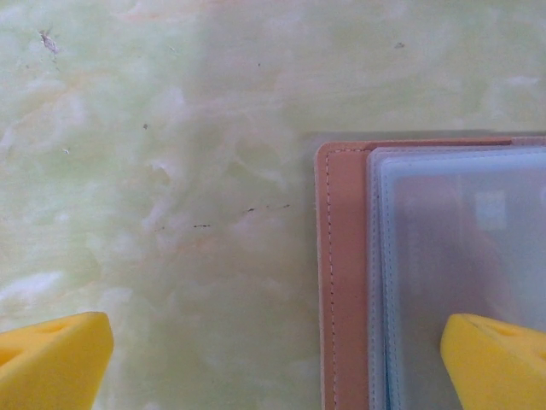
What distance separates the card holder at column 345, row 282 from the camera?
0.101 m
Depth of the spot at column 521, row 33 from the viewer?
0.108 m
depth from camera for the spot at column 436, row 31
0.110 m
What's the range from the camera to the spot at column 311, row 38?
0.114 m
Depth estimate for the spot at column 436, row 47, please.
0.110 m
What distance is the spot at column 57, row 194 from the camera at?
0.117 m
